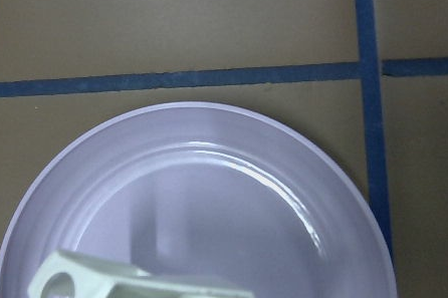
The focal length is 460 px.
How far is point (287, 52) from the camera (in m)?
0.263
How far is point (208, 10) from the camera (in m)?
0.274
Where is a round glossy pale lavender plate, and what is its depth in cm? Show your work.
Position in the image: (190, 188)
Opposite edges: (4, 238), (384, 244)
Size in the image = sqrt((384 - 4)^2 + (244 - 238)^2) = 380 px
True size ≈ 19.1 cm
Distance from the camera = focal length * true size / size in the image = 460 * 19.1 / 380 = 23.1 cm
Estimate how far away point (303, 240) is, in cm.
23.9
